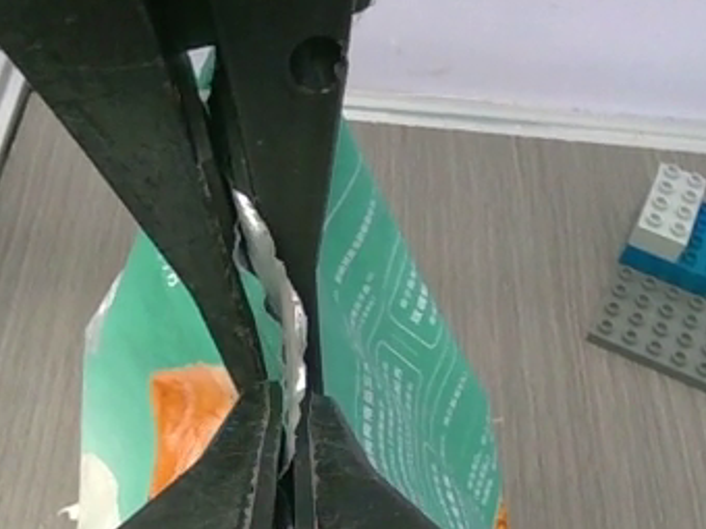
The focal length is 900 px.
Guess how far the spot at <567, 382> is from the lens.
=> 561 mm, roughly.
hey which is further back, the spot at <322, 198> or the spot at <520, 13>
=> the spot at <520, 13>
Find the depth of the spot at <327, 521>.
=> Roughly 88 mm.
Compute the depth of the spot at <611, 386> in camera coordinates.
=> Roughly 563 mm.
